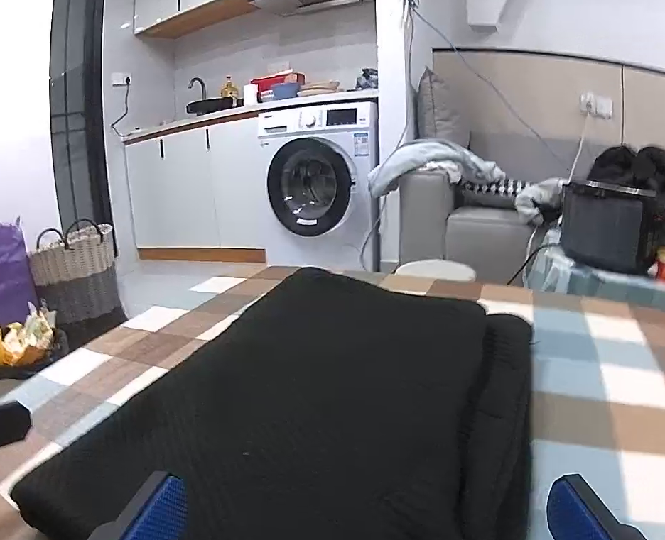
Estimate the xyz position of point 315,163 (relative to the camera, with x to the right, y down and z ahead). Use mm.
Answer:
(-100, -596, 2398)

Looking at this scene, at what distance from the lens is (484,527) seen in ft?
0.562

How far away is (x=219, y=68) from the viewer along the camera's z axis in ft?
10.557

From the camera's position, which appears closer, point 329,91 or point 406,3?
point 406,3

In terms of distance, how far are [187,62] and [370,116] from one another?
6.815 feet

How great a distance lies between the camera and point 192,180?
293.0 centimetres

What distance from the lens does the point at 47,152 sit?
1871 mm

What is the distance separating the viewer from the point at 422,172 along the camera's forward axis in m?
1.883

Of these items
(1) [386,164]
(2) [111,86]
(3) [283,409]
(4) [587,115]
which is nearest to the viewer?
(3) [283,409]

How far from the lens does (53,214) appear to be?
1944mm

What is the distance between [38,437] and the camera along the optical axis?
301 millimetres

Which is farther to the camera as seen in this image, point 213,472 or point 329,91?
point 329,91

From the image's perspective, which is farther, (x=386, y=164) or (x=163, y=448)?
(x=386, y=164)

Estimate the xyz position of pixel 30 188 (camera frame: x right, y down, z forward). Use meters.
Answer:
(-1.505, -0.494, 1.813)

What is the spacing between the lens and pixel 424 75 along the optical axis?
215.3cm

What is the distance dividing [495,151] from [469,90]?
436mm

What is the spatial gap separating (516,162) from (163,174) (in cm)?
240.9

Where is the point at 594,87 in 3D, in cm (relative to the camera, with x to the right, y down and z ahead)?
(157.9, -124.7, 225.1)

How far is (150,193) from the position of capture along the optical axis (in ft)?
10.315

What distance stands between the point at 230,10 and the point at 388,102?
5.664ft

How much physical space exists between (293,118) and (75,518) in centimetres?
237.9

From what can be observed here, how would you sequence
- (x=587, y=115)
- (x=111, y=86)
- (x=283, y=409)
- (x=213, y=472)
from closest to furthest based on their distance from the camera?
(x=213, y=472) → (x=283, y=409) → (x=587, y=115) → (x=111, y=86)

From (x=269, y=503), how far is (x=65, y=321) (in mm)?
1770
